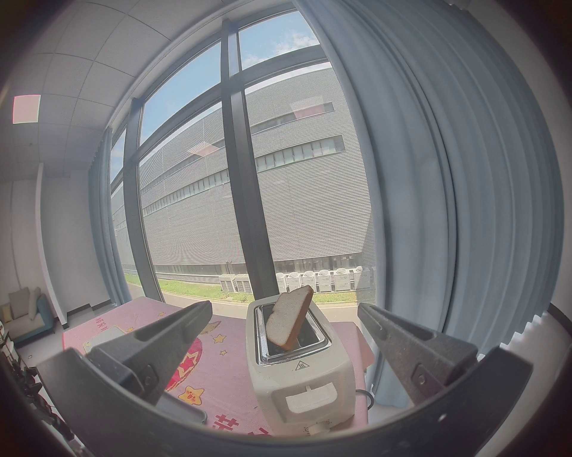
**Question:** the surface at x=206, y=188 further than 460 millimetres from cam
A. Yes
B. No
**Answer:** A

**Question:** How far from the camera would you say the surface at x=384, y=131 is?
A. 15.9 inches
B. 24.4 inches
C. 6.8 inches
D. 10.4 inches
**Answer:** A

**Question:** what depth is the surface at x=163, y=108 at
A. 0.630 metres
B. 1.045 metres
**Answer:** B

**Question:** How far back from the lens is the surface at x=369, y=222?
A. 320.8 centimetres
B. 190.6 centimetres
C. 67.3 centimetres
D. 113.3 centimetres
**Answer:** C

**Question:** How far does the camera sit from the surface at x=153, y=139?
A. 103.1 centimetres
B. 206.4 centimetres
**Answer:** A

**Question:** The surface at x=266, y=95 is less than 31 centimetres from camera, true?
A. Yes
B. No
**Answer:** B

